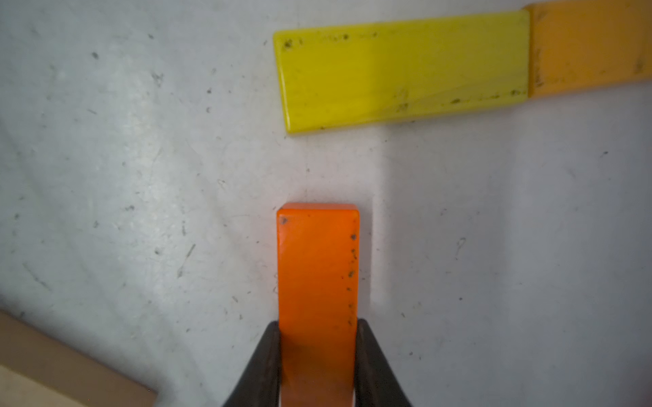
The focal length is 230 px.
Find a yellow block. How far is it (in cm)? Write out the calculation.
Location: (361, 74)
Edges: (280, 82), (528, 55)
Span in pixels = √((528 - 280)² + (82 - 55)²) = 249 px
Real span ≈ 8.7 cm
Depth = focal length · real span / span in pixels = 230 · 8.7 / 249 = 8.0 cm
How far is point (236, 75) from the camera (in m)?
0.081
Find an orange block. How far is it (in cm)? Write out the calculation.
Location: (318, 229)
Edges: (278, 305), (356, 305)
Span in pixels = 356 - 278 = 78 px
Real span ≈ 2.8 cm
Depth = focal length · real span / span in pixels = 230 · 2.8 / 78 = 8.3 cm
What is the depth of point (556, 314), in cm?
11.9
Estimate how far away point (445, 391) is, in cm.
11.7
